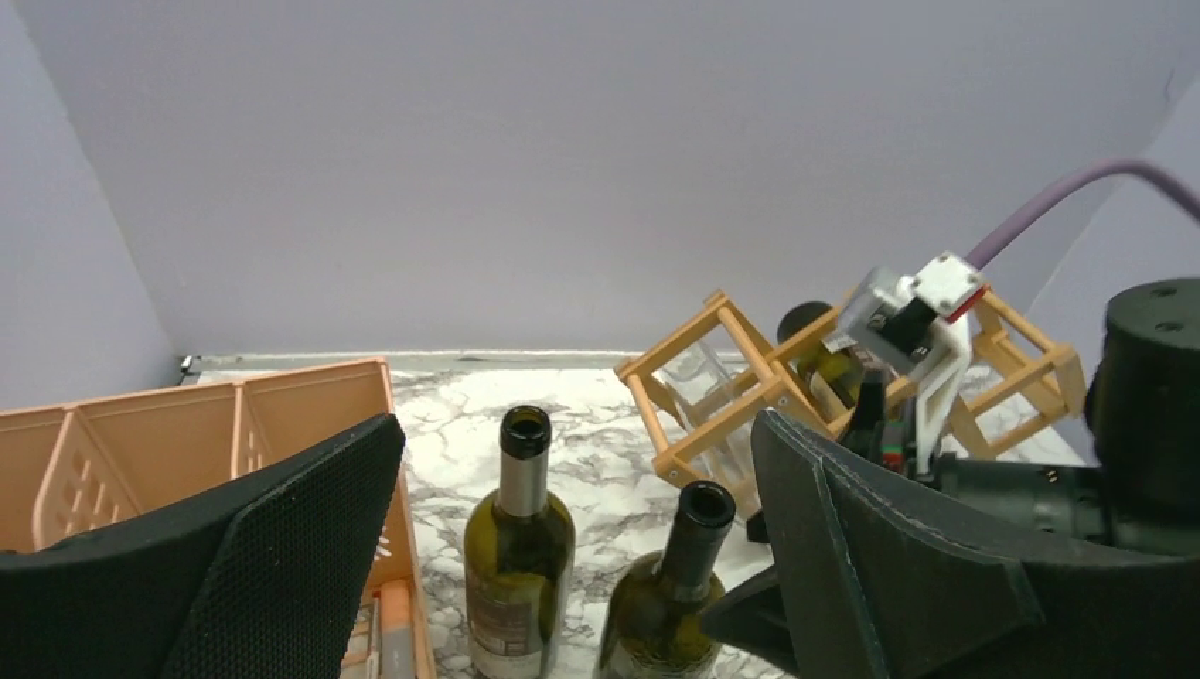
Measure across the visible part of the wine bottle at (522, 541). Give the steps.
Physical size ≈ 6.9 cm
Opposite edges: (464, 541), (573, 541)
Size in the image = 573 - 464 = 109 px
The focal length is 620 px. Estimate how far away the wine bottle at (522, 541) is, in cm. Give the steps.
Depth = focal length * physical size / size in the image = 620 * 6.9 / 109 = 39.2 cm
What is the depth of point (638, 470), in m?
0.69
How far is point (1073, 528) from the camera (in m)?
0.22
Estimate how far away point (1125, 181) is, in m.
0.79
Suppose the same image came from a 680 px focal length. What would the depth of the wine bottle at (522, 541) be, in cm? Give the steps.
Depth = focal length * physical size / size in the image = 680 * 6.9 / 109 = 43.0 cm
